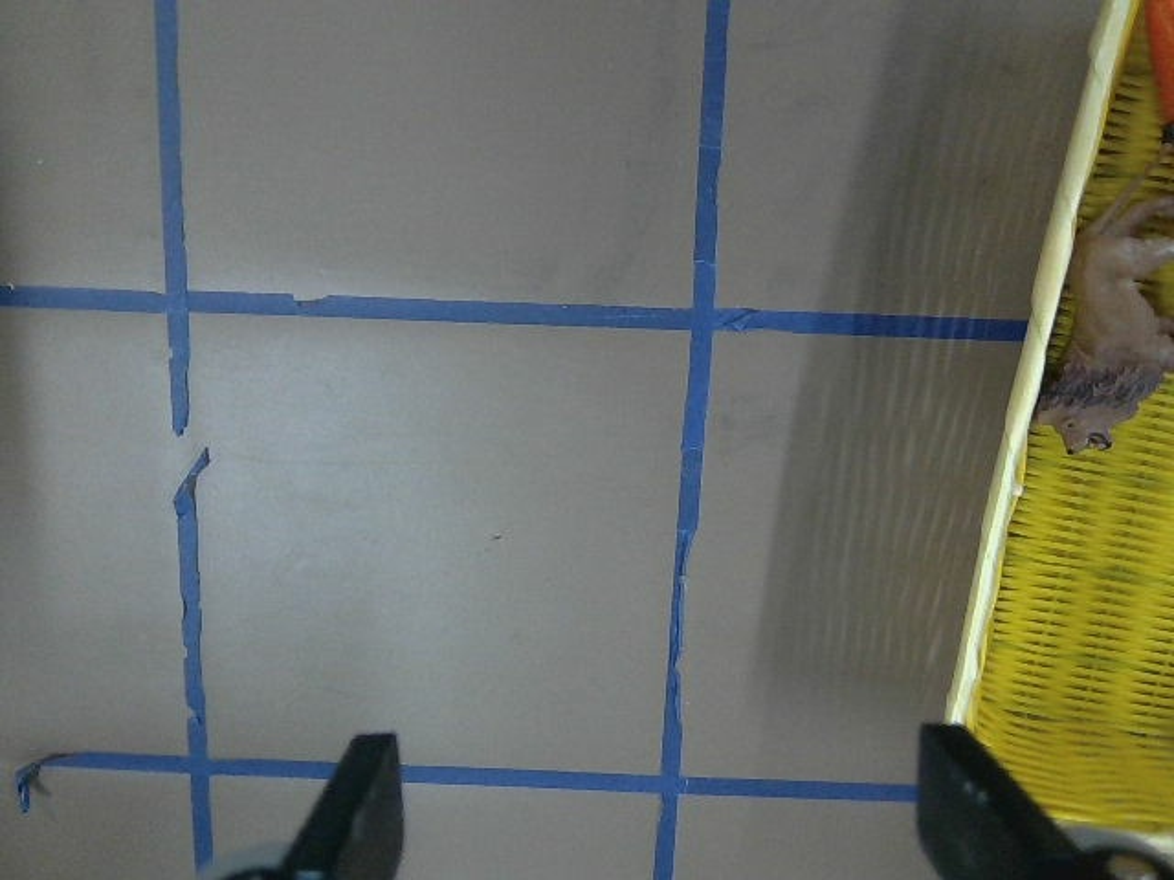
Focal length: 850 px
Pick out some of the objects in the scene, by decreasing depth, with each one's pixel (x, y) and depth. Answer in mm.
1. yellow basket: [1064, 673], 417 mm
2. brown toy lion: [1119, 351], 359 mm

